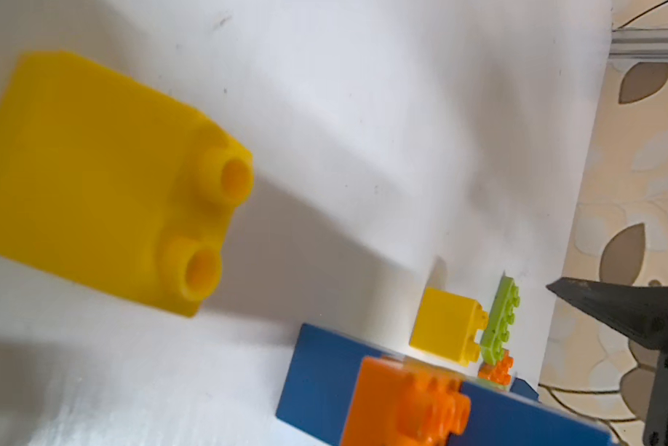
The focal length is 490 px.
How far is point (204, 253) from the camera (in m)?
0.083
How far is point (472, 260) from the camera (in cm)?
33.1
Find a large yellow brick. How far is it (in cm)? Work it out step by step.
Pixel: (102, 191)
Edge pixels: (70, 281), (148, 86)
Size in the image = √((148 − 70)² + (281 − 86)²) = 210 px
True size ≈ 3.2 cm
Depth = focal length × true size ÷ size in the image = 490 × 3.2 ÷ 210 = 7.5 cm
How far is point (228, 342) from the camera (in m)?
0.140
